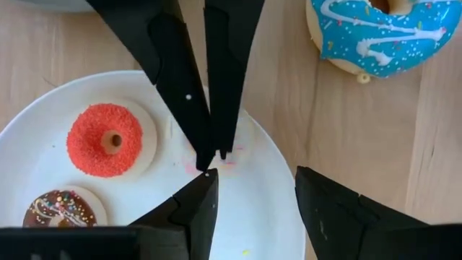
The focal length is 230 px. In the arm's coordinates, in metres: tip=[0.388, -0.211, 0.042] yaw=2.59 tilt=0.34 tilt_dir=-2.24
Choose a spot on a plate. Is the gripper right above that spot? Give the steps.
Plate: pixel (29, 152)
Going straight down, the gripper lands at: (246, 161)
Gap right in the image ~ -0.136 m
Gap up in the image ~ 0.007 m
Image right, in the arm's axes = (cos(yaw), sin(yaw)) = (cos(2.59), sin(2.59)) = (-0.852, 0.524)
Image up, in the arm's axes = (-sin(yaw), cos(yaw)) = (-0.524, -0.852)
Move = gap right * image right + gap up * image up = -0.136 * (-0.852, 0.524) + 0.007 * (-0.524, -0.852) = (0.112, -0.077) m
Goal = tip + move = (0.388, -0.211) + (0.112, -0.077) = (0.500, -0.288) m
Length of the move = sqrt(0.112**2 + (-0.077)**2) = 0.136 m
Lined up (within 0.02 m)? 0.136 >= 0.02, so no
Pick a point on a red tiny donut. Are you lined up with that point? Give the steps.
Red tiny donut: pixel (109, 141)
Going straight down, the gripper lands at: (246, 161)
Gap right in the image ~ -0.082 m
Gap up in the image ~ 0.014 m
Image right, in the arm's axes = (cos(yaw), sin(yaw)) = (cos(2.59), sin(2.59)) = (-0.852, 0.524)
Image up, in the arm's axes = (-sin(yaw), cos(yaw)) = (-0.524, -0.852)
Move = gap right * image right + gap up * image up = -0.082 * (-0.852, 0.524) + 0.014 * (-0.524, -0.852) = (0.063, -0.055) m
Goal = tip + move = (0.388, -0.211) + (0.063, -0.055) = (0.451, -0.266) m
Length of the move = sqrt(0.063**2 + (-0.055)**2) = 0.084 m
Lined up (within 0.02 m)? 0.084 >= 0.02, so no
